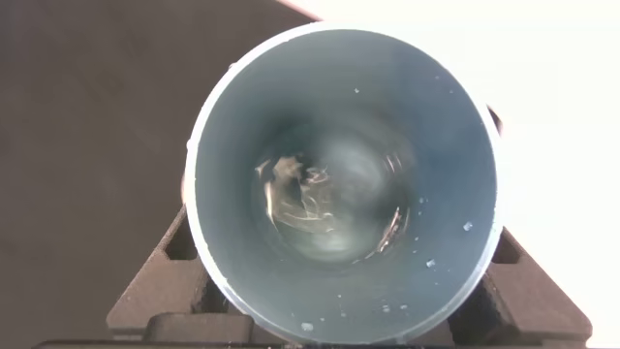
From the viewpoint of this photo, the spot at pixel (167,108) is 344 mm away.
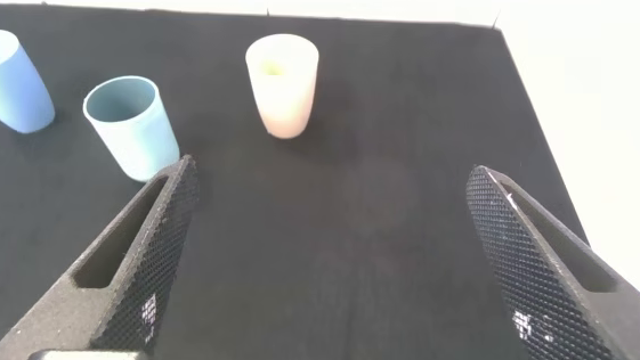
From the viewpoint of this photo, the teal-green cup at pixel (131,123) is 347 mm away.
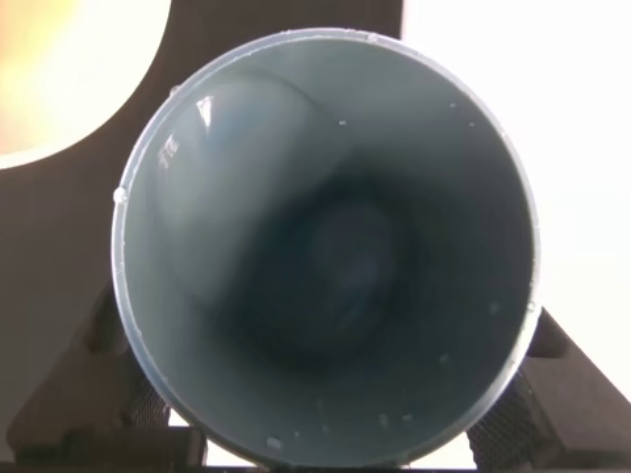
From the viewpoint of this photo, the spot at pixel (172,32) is 220 mm away.
